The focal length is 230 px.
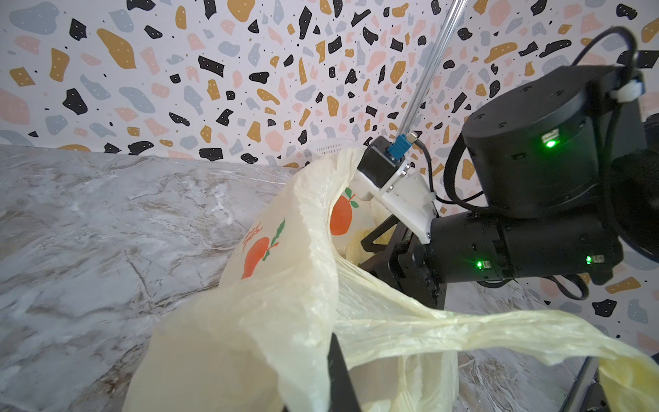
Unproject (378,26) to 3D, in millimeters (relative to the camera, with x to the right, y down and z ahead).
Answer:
(147, -500, 647)

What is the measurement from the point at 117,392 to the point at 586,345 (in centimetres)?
34.1

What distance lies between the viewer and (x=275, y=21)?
1.731ft

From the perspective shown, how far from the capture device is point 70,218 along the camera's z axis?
0.333 meters

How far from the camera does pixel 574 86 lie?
0.119m

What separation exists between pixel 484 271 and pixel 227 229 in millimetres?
380

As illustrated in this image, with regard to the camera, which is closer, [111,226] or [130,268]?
[130,268]

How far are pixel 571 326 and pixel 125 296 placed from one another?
0.393 m

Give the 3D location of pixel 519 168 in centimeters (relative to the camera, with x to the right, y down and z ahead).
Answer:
(11.1, -2.7, 13.2)

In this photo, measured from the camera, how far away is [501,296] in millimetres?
520

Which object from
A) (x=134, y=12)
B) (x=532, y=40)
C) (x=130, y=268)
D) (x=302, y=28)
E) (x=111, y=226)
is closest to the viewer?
(x=130, y=268)

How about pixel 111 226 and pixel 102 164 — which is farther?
pixel 102 164

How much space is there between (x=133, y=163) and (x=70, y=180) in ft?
0.341

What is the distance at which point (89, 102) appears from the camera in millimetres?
452

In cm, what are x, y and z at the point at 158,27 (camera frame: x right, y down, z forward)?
(-31.9, -34.1, 44.3)

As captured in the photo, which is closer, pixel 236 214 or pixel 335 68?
pixel 236 214

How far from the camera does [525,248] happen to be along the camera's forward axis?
162mm

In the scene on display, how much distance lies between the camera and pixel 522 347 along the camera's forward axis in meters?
0.113

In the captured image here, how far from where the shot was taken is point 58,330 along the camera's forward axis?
0.230 metres

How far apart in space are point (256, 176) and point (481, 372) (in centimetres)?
57.6

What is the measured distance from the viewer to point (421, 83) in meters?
0.818

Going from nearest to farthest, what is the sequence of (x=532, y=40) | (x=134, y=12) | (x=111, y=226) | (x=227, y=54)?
(x=111, y=226) → (x=134, y=12) → (x=227, y=54) → (x=532, y=40)

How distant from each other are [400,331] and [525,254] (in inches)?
4.73
